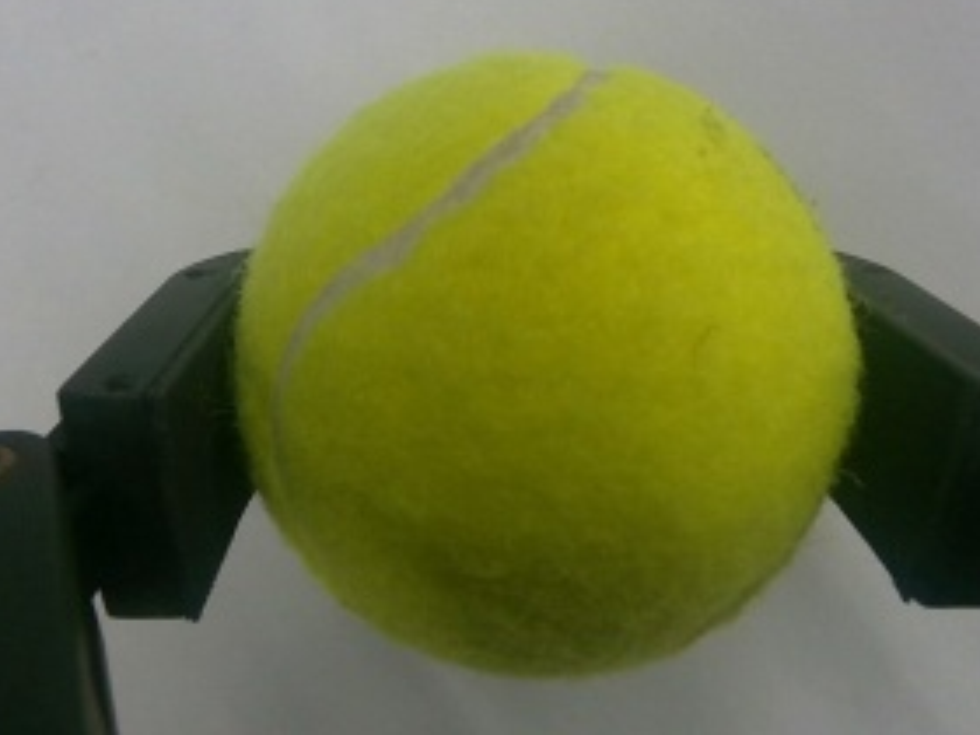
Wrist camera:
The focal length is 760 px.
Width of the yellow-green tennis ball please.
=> 0.063 m.
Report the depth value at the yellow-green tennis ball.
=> 0.066 m.
